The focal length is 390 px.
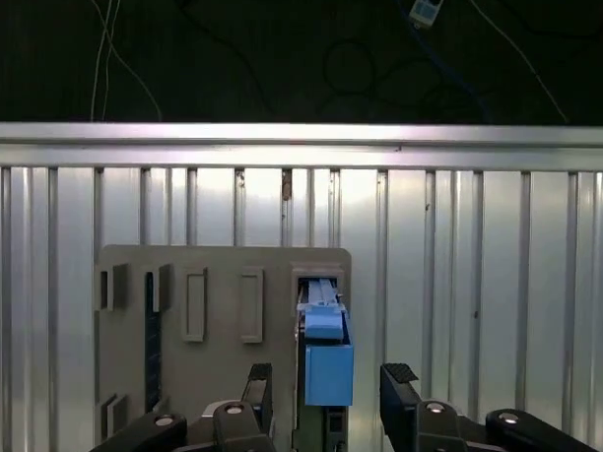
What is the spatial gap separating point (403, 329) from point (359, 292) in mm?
48

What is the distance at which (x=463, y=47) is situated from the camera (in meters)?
1.13

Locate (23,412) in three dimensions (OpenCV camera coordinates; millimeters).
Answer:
(-239, 160, 333)

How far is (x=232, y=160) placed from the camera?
32.9cm

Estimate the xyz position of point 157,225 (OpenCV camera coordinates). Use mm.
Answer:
(-122, -1, 330)

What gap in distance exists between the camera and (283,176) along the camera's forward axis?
1.080 ft

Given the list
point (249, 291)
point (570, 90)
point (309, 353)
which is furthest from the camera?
point (570, 90)

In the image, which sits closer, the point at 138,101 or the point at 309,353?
the point at 309,353

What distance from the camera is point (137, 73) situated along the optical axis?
3.805ft

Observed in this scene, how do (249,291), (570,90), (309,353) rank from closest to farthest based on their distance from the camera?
(309,353) < (249,291) < (570,90)

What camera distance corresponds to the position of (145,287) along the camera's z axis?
11.63 inches

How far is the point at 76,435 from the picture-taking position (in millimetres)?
332

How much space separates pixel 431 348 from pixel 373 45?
1029 millimetres

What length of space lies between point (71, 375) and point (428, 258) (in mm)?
320

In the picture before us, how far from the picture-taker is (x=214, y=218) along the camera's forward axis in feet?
1.08

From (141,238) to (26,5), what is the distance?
1285 millimetres

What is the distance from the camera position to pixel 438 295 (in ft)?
1.07

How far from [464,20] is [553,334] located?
3.586 ft

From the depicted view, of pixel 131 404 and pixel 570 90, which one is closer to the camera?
pixel 131 404

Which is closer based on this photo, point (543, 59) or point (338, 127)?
point (338, 127)

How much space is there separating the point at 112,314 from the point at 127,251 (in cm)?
5.4

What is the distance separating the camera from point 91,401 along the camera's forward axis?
33.1 centimetres

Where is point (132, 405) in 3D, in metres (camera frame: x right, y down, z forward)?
(-0.140, 0.149, 0.322)
